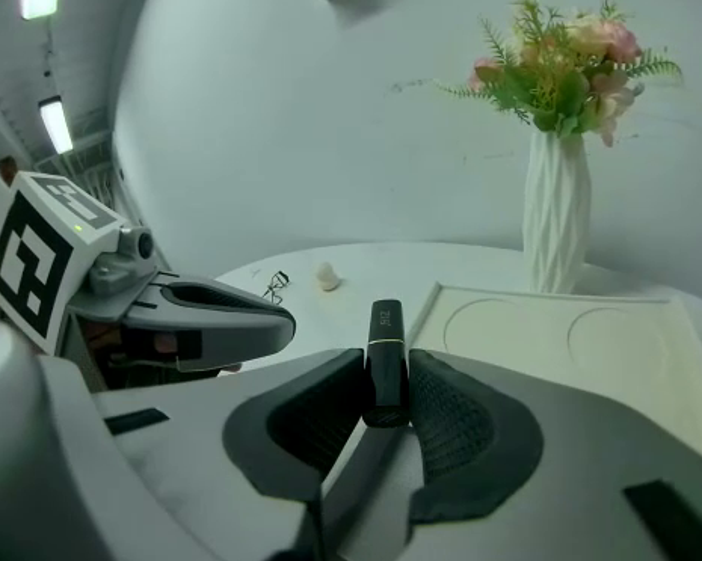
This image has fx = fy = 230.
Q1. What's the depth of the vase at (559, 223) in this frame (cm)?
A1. 15.6

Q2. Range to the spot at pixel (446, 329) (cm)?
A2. 19.1

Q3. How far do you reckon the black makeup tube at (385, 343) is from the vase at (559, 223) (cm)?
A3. 19.5

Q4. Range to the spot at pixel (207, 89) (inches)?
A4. 21.3

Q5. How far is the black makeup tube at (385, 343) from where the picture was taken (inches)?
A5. 4.8

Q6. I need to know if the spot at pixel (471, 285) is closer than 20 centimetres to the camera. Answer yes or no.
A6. no

